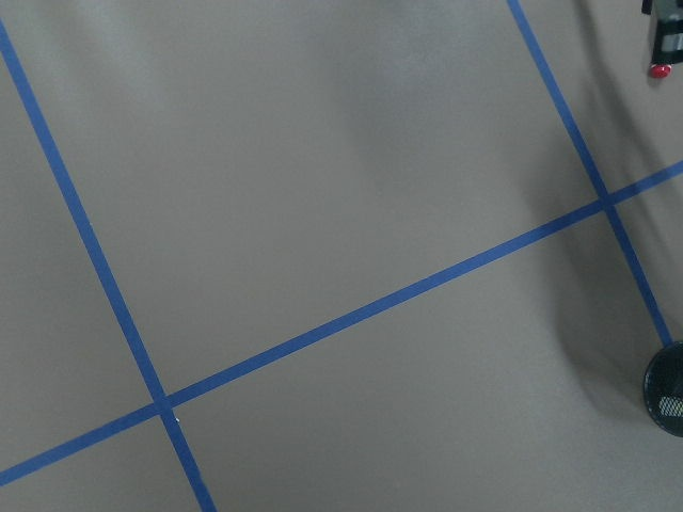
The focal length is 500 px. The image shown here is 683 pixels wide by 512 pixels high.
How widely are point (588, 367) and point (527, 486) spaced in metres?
0.111

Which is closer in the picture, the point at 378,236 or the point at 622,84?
the point at 378,236

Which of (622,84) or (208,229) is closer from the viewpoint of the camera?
(208,229)

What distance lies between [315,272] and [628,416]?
11.49 inches

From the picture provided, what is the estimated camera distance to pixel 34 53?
1.263ft

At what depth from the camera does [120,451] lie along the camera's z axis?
1.242ft

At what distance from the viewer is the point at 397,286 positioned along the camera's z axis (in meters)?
0.405

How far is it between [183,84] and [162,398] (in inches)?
9.75

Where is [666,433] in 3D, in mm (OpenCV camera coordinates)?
(278, 150, 421)

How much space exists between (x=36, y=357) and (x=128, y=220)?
4.91 inches

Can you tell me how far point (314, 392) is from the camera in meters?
0.395

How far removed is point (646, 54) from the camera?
0.435 m

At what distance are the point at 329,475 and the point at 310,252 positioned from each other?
17.8 cm

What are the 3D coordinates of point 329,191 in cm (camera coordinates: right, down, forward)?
(-1.0, -5.4, 40.3)

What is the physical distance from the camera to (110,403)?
379 millimetres

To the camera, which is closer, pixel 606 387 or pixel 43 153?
pixel 43 153

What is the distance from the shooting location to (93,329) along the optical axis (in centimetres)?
38.1

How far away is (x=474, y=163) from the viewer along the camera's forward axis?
0.416 metres

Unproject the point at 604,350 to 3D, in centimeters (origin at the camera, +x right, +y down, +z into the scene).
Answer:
(22.3, 7.8, 41.9)

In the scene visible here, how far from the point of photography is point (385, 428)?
0.399 m

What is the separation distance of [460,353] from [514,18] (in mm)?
290
